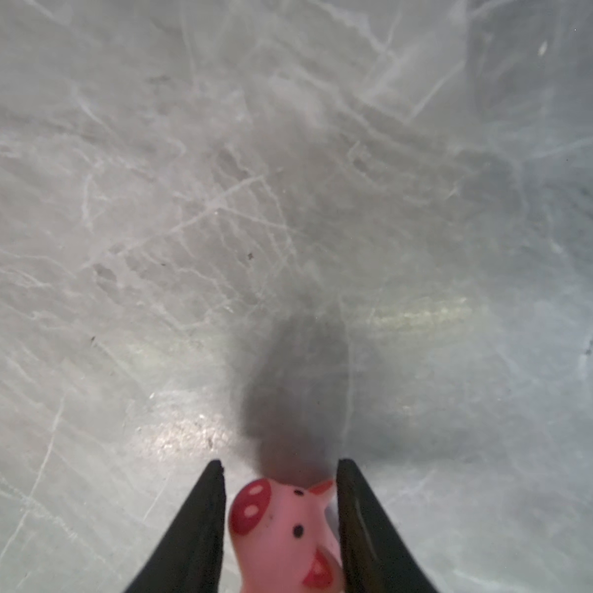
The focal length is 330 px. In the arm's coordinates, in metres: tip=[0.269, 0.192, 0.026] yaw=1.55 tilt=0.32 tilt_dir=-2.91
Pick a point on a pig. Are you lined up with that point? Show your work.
Pig: pixel (285, 533)
Where the gripper would land: (284, 478)
Error right in the picture ≈ 0.001 m
Error up in the picture ≈ -0.008 m
Picture right, in the arm's axes = (cos(yaw), sin(yaw)) = (cos(1.55), sin(1.55)) = (0.021, 1.000)
Picture up, in the arm's axes = (-sin(yaw), cos(yaw)) = (-1.000, 0.021)
Move = error right * picture right + error up * picture up = 0.001 * (0.021, 1.000) + (-0.008) * (-1.000, 0.021) = (0.008, 0.001) m
Goal = tip + move = (0.269, 0.192) + (0.008, 0.001) = (0.277, 0.193) m
Distance to move = sqrt(0.008^2 + 0.001^2) = 0.008 m
Lined up (within 0.02 m)? 0.008 < 0.02, so yes
